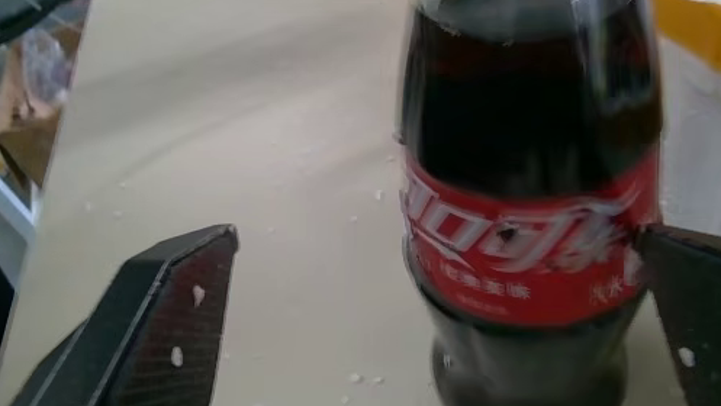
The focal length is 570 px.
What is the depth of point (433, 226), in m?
0.114
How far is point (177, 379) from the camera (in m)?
0.074
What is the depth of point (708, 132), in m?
0.138
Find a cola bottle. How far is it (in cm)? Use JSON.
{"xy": [528, 129], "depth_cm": 9.6}
